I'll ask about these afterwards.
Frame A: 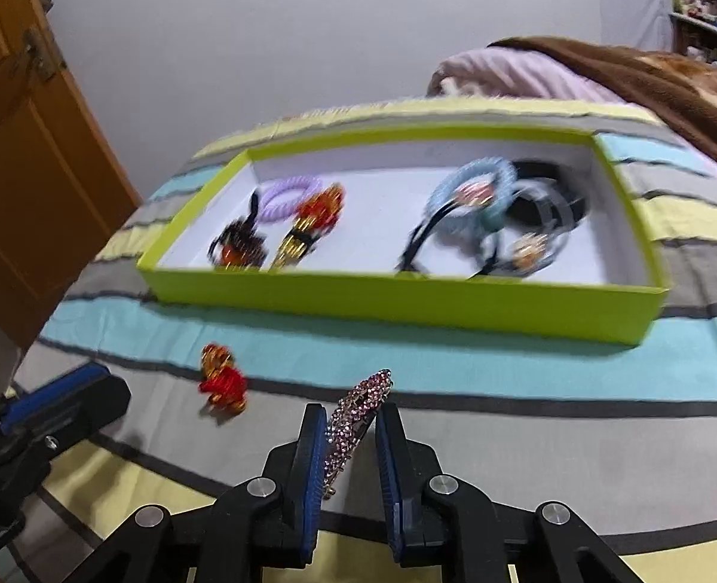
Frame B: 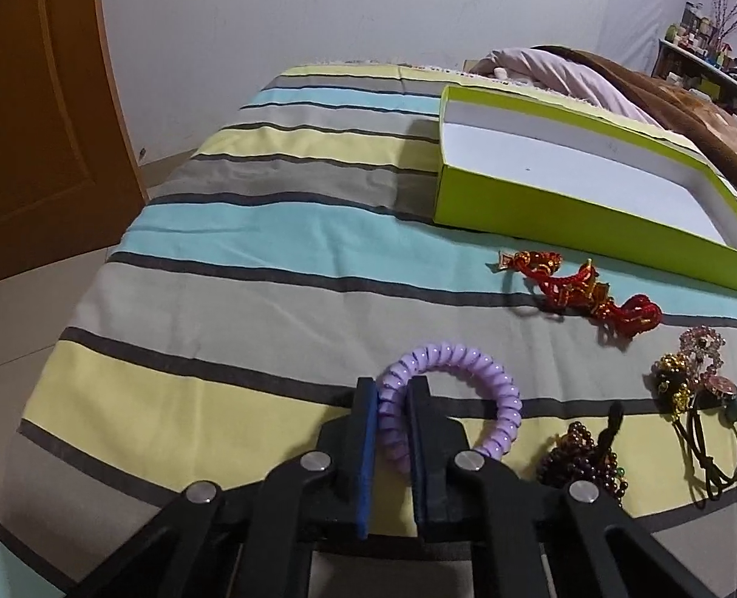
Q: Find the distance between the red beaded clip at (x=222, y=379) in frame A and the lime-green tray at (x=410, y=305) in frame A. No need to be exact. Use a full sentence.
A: The Euclidean distance from the red beaded clip at (x=222, y=379) in frame A to the lime-green tray at (x=410, y=305) in frame A measures 86 mm.
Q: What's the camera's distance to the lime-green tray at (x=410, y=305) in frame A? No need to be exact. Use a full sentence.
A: In camera coordinates, the lime-green tray at (x=410, y=305) in frame A has a depth of 151 mm.
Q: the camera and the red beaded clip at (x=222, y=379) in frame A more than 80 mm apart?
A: Yes.
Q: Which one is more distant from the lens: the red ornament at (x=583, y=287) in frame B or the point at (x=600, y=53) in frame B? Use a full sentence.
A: Between the red ornament at (x=583, y=287) in frame B and the point at (x=600, y=53) in frame B, the one lying at greater depth is the point at (x=600, y=53) in frame B.
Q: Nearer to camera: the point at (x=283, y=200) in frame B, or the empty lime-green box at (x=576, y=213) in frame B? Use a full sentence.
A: Weighing the point at (x=283, y=200) in frame B against the empty lime-green box at (x=576, y=213) in frame B for camera distance, the nearer is the empty lime-green box at (x=576, y=213) in frame B.
